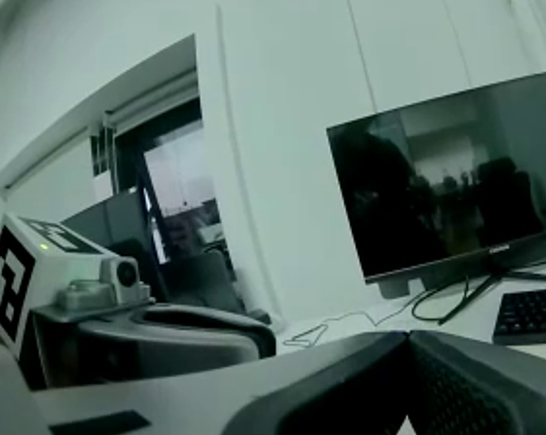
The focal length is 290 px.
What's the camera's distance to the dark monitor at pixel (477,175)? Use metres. That's 0.499 m.
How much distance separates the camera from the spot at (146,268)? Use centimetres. It's 84.0 cm away.
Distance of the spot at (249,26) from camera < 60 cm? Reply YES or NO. NO
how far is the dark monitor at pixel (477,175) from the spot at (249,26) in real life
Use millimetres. 925 mm
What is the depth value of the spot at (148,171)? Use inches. 61.0 in or so.
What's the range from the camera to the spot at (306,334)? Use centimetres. 75.2 cm, roughly.
